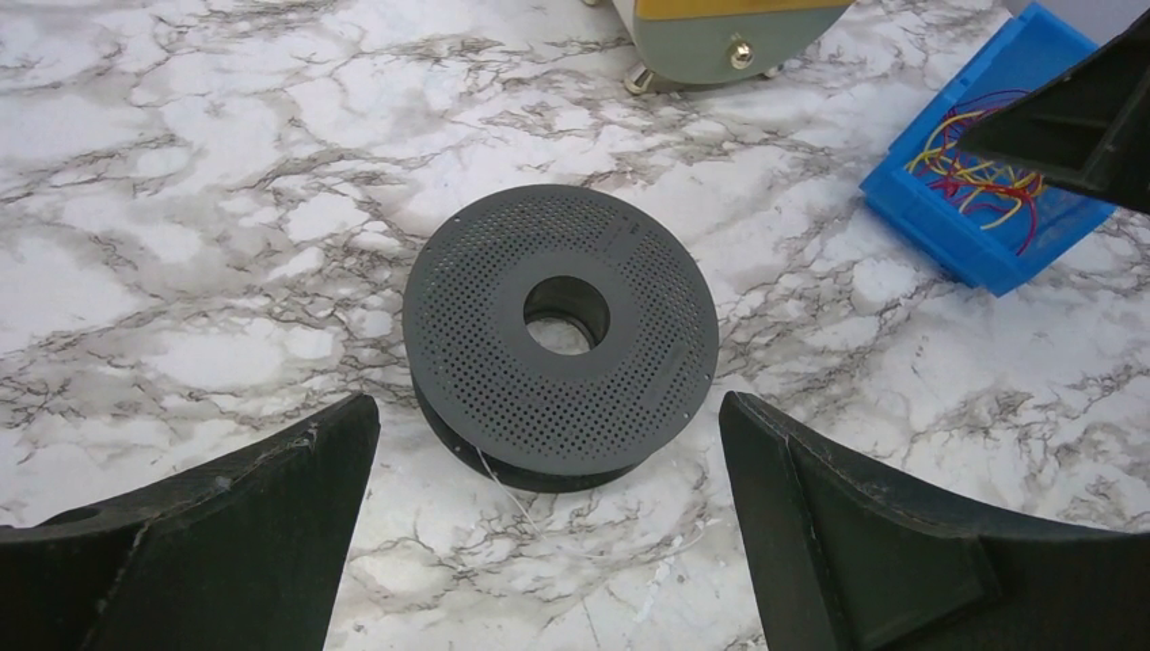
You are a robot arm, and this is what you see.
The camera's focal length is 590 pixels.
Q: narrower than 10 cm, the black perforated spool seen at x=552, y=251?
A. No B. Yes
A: A. No
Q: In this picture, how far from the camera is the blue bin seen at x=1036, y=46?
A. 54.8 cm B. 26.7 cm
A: A. 54.8 cm
